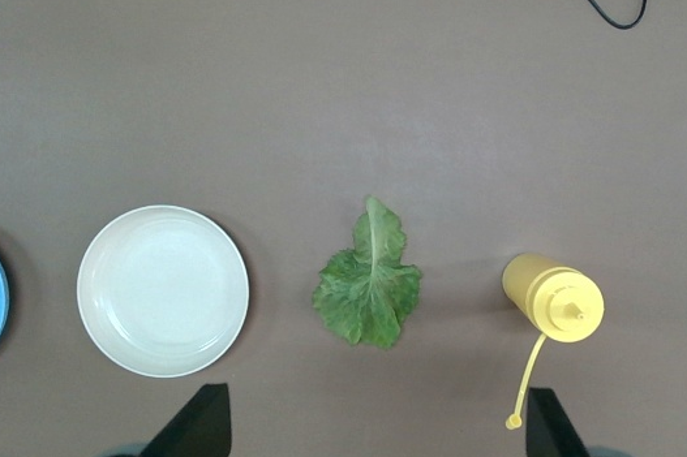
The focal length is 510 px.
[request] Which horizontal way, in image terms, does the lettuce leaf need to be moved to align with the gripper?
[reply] right
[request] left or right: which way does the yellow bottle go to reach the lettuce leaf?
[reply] left
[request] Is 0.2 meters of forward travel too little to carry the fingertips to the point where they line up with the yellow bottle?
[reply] yep
